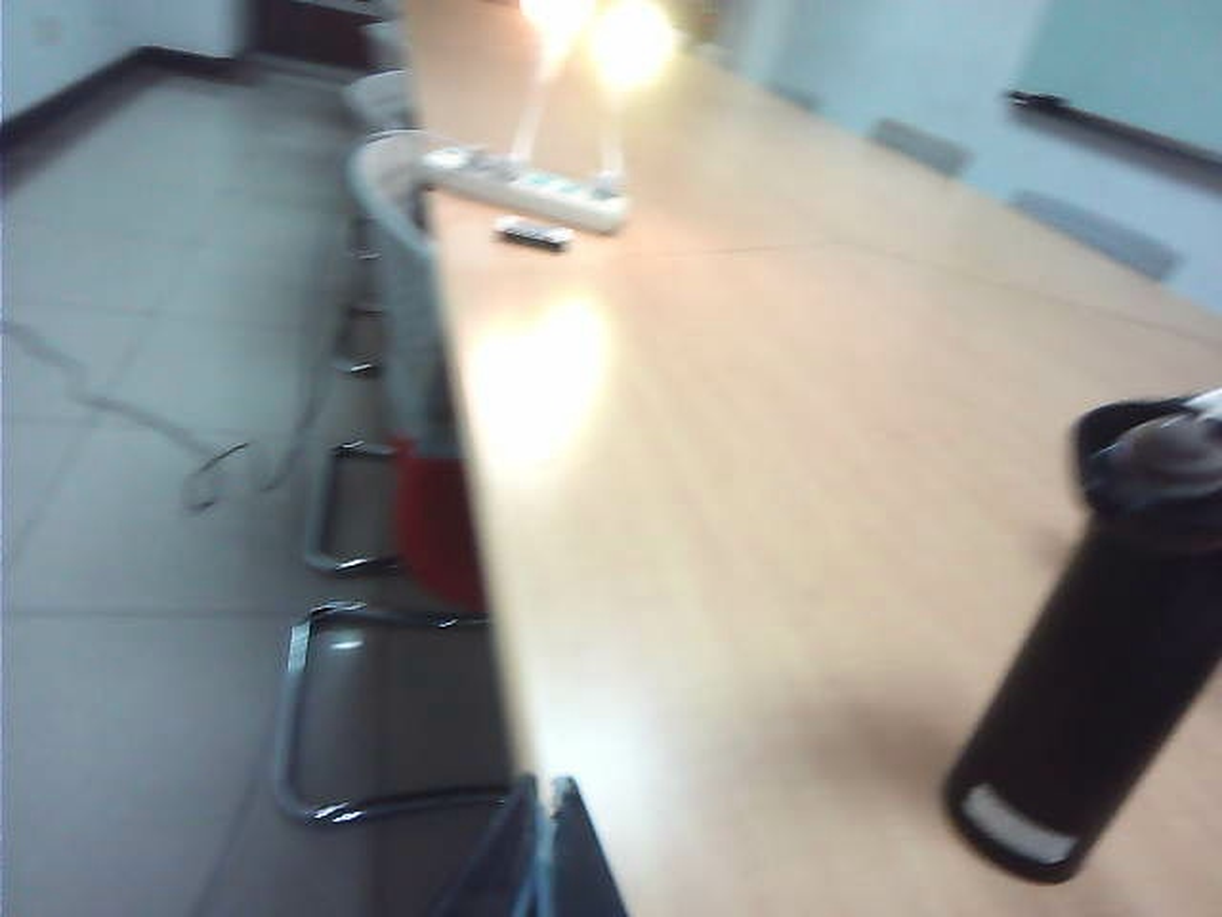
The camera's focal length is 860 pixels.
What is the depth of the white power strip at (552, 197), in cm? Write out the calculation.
Actual span ≈ 28.7 cm
Opposite edges: (420, 159), (625, 218)
Span in the image = √((625 - 420)² + (218 - 159)²) = 213 px
Distance = focal length · actual span / span in the image = 860 · 28.7 / 213 = 115.9 cm
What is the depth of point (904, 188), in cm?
208.4
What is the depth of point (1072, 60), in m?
3.323
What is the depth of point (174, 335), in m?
2.330
